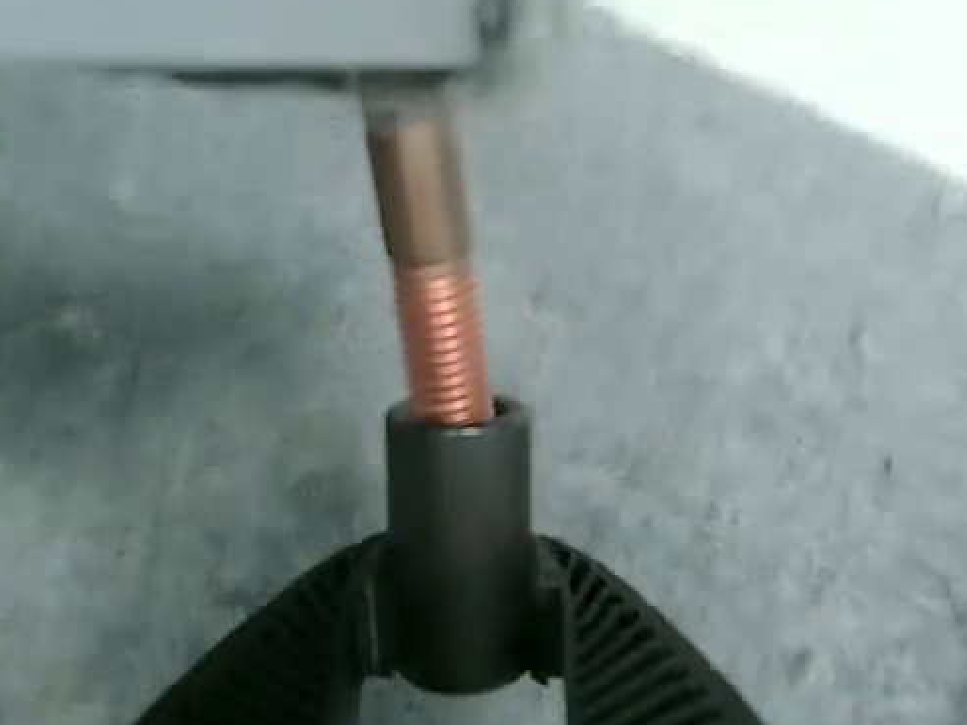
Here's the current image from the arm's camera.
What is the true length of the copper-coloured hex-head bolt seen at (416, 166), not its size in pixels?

3.8 centimeters

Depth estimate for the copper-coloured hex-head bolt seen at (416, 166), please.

10.3 centimeters

